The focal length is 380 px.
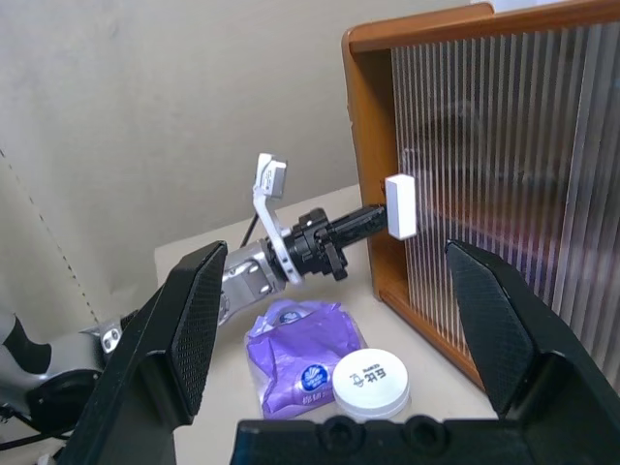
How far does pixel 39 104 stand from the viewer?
0.735 meters

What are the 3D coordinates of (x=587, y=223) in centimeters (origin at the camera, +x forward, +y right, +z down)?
(19.3, 14.4, -0.4)

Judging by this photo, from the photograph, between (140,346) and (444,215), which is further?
(444,215)

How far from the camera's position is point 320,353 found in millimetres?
329

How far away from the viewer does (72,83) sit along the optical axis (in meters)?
0.741

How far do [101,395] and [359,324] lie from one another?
381 millimetres

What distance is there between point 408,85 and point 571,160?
135 millimetres

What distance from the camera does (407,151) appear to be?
32.3cm

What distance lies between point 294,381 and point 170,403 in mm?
268

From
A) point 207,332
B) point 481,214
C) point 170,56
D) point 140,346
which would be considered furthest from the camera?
point 170,56

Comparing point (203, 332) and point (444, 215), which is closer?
point (203, 332)

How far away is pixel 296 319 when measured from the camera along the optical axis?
0.346 m

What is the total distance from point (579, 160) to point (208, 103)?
77.1 centimetres

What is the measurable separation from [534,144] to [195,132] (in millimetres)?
752

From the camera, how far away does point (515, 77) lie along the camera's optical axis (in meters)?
0.208

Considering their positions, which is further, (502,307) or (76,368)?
(76,368)

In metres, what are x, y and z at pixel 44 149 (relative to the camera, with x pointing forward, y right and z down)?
(0.764, -0.530, -0.166)

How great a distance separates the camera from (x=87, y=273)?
875 millimetres

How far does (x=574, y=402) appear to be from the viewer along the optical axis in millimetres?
63

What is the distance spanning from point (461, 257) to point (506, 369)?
0.032 metres

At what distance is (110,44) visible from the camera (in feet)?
2.415

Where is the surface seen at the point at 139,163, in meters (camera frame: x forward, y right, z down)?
(0.829, -0.363, -0.149)

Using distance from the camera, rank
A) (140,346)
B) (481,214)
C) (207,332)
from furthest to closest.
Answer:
(481,214)
(207,332)
(140,346)
